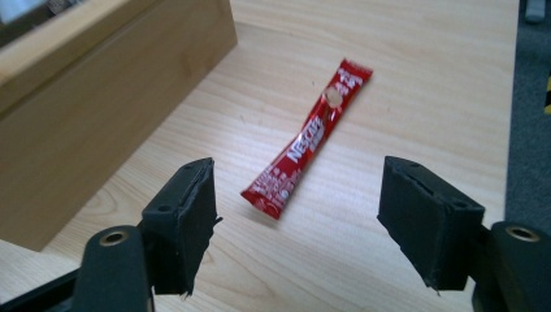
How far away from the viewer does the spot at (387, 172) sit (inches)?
3.6 inches

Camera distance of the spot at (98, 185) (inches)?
7.5 inches

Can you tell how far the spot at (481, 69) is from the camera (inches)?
9.2 inches

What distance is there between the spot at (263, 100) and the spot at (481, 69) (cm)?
18.3 centimetres

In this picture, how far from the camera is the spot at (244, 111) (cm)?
22.5 centimetres

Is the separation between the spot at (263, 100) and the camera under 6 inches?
no

